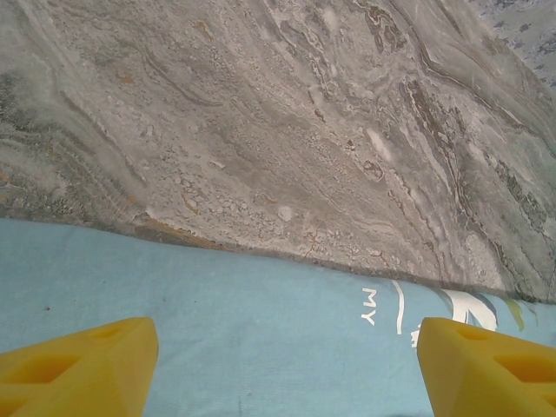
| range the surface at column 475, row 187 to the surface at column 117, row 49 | 0.343m. |
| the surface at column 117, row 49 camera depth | 0.182m. |
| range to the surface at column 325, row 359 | 0.214m. |
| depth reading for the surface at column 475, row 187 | 0.353m. |
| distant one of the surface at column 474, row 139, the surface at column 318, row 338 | The surface at column 474, row 139. |
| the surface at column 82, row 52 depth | 0.172m. |
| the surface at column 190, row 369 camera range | 0.173m. |
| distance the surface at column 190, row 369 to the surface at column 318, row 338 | 0.076m. |
